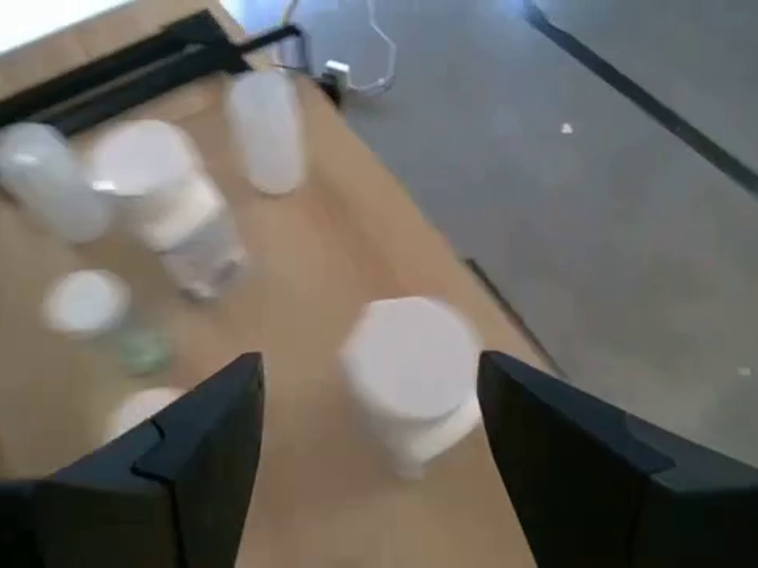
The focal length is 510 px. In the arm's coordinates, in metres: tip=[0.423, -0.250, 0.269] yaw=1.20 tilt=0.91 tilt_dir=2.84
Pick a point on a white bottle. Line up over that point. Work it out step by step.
White bottle: pixel (411, 379)
Spot straight below the gripper: (379, 434)
Gap right in the image ~ 0.010 m
Gap up in the image ~ 0.013 m
Image right, in the arm's axes = (cos(yaw), sin(yaw)) = (cos(1.20), sin(1.20)) = (0.362, 0.932)
Image up, in the arm's axes = (-sin(yaw), cos(yaw)) = (-0.932, 0.362)
Move = gap right * image right + gap up * image up = 0.010 * (0.362, 0.932) + 0.013 * (-0.932, 0.362) = (-0.008, 0.014) m
Goal = tip + move = (0.423, -0.250) + (-0.008, 0.014) = (0.415, -0.236) m
Length of the move = sqrt((-0.008)**2 + 0.014**2) = 0.016 m
Lined up before moving (within 0.02 m)? 0.016 < 0.02, so yes
